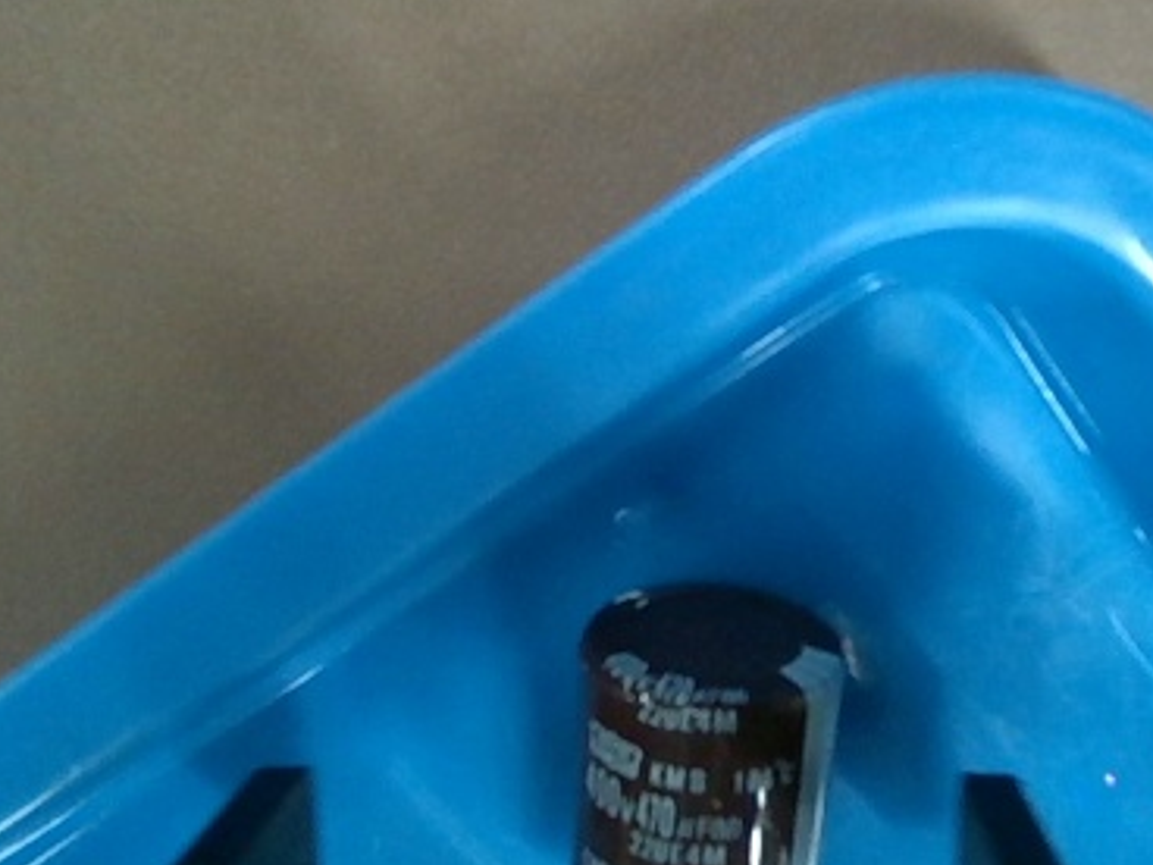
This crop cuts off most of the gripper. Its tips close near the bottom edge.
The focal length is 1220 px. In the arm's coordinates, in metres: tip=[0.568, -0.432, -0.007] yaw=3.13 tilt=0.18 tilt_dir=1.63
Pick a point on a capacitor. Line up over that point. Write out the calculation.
Capacitor: pixel (693, 819)
Going straight down, the gripper lands at: (635, 852)
Offset right in the image ~ 0.009 m
Offset up in the image ~ 0.027 m
Image right, in the arm's axes = (cos(yaw), sin(yaw)) = (cos(3.13), sin(3.13)) = (-1.000, 0.012)
Image up, in the arm's axes = (-sin(yaw), cos(yaw)) = (-0.012, -1.000)
Move = offset right * image right + offset up * image up = 0.009 * (-1.000, 0.012) + 0.027 * (-0.012, -1.000) = (-0.009, -0.027) m
New position = tip + move = (0.568, -0.432) + (-0.009, -0.027) = (0.559, -0.459) m
Distance to move = sqrt((-0.009)**2 + (-0.027)**2) = 0.028 m
Lined up before the move (within 0.02 m)? 0.028 >= 0.02, so no
